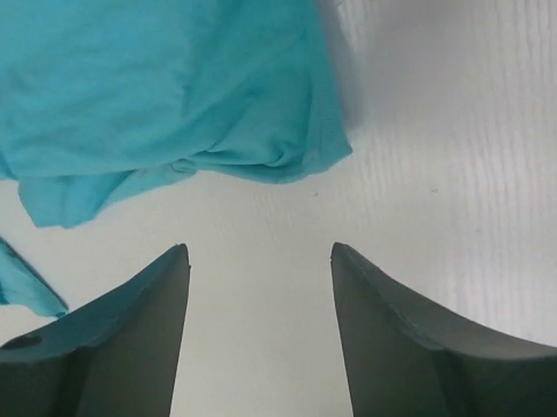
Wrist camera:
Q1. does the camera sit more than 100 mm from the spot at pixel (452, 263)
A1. Yes.

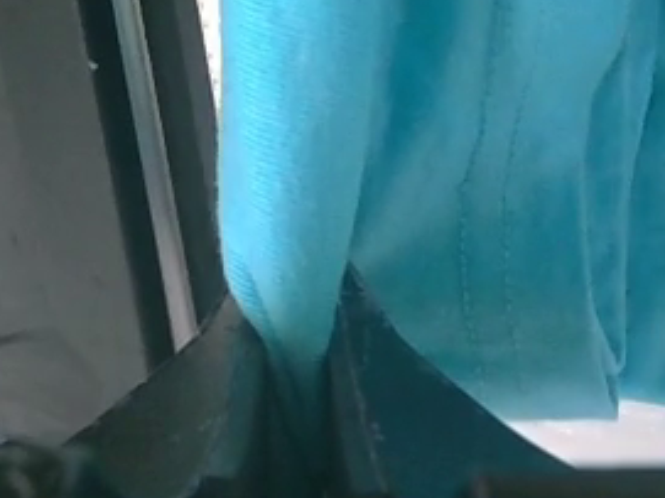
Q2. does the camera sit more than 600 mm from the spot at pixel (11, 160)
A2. No.

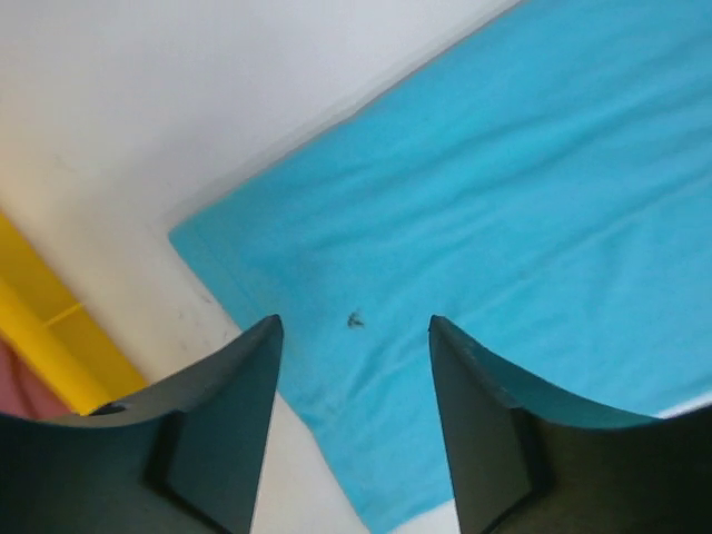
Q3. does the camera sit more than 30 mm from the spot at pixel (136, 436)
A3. Yes.

